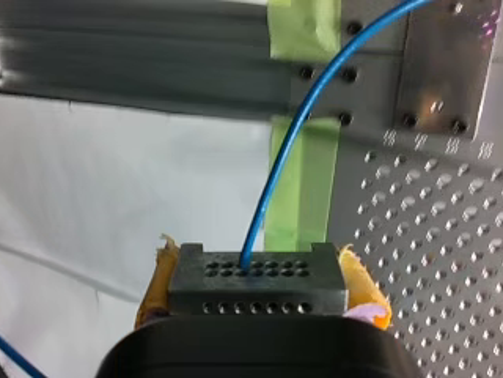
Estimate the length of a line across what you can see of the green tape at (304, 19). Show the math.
Real size ≈ 4.7 cm
Opposite edges: (269, 30), (338, 30)
Size in the image = 338 - 269 = 69 px
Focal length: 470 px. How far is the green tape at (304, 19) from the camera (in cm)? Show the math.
Depth = focal length * real size / size in the image = 470 * 4.7 / 69 = 32.0 cm
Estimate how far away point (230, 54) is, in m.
0.349
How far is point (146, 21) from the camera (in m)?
0.364
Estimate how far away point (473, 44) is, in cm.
28.4
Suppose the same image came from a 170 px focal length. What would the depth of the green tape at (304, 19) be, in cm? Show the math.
Depth = focal length * real size / size in the image = 170 * 4.7 / 69 = 11.6 cm
